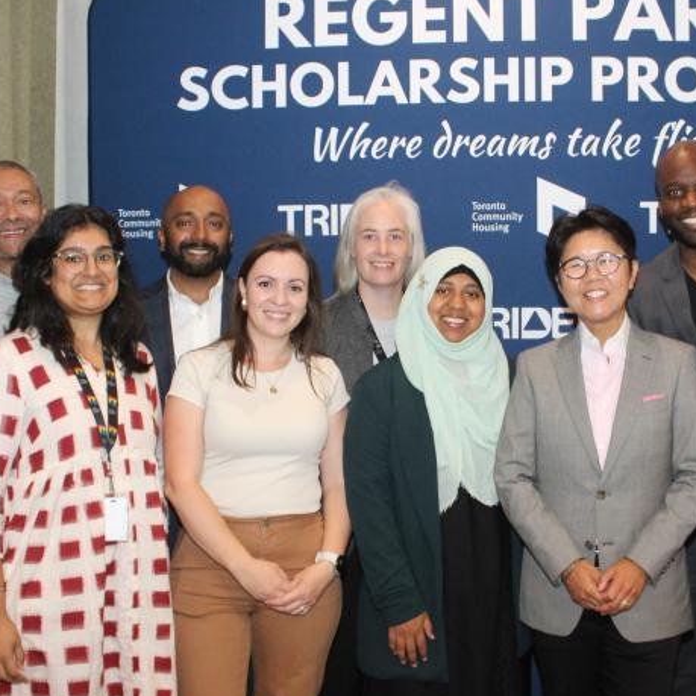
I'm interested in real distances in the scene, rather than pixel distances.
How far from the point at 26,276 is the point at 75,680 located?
0.98 meters

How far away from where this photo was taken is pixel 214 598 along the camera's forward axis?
2.38 meters

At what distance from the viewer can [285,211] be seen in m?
3.54

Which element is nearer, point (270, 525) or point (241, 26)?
point (270, 525)

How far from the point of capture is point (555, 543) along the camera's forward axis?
2249mm

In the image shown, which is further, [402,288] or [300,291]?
[402,288]

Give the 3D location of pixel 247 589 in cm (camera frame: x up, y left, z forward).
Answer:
(-61, 25, 232)

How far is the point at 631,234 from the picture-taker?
241 cm

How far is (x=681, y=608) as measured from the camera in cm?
233

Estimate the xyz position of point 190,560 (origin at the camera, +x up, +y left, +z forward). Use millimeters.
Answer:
(-557, 414, 2429)

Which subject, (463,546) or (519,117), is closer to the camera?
(463,546)

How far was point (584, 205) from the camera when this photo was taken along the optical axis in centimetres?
339

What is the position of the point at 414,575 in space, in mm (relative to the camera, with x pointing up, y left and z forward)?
(-600, -177, 2420)

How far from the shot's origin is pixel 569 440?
2.31 m

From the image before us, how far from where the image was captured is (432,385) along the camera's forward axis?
8.06 feet

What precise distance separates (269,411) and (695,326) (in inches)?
53.9

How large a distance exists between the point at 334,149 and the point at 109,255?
139 cm

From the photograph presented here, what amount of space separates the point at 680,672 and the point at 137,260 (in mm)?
2459

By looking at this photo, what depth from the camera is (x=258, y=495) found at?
2386 millimetres

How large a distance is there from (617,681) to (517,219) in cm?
175

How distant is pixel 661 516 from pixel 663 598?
21 centimetres
